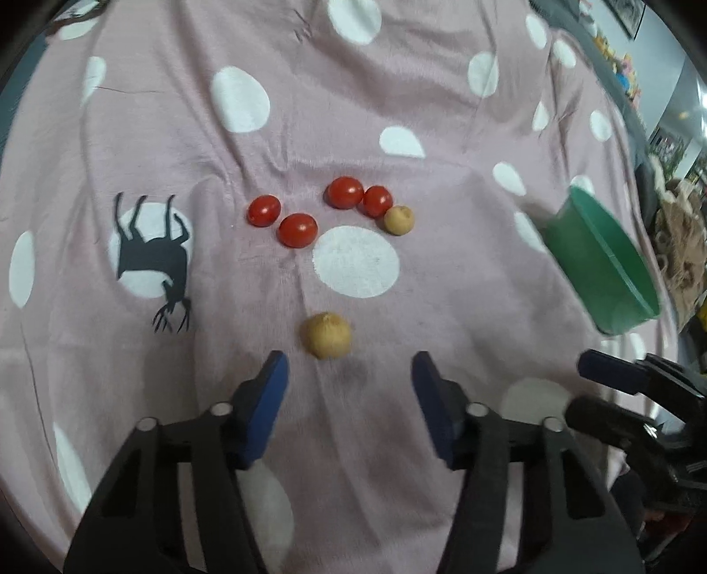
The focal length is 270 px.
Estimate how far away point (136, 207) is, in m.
0.14
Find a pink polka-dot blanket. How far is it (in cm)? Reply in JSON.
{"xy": [475, 110], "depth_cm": 30.0}
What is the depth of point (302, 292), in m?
0.18
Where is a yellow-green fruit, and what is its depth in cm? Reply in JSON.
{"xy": [398, 220], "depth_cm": 21.8}
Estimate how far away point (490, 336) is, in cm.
18.7
